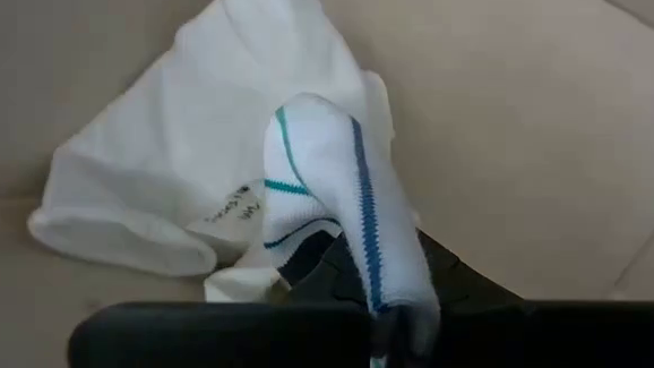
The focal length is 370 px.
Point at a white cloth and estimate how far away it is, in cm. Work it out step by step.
Position in the image: (153, 169)
Edge pixels: (117, 263), (332, 27)
Apparent size = √((332 - 117)² + (263 - 27)²) = 319 px
Real size ≈ 14.5 cm
Distance = focal length · real size / apparent size = 370 · 14.5 / 319 = 16.8 cm
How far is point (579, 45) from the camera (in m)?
0.215
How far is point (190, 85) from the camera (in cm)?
17.2
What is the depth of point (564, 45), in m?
0.217
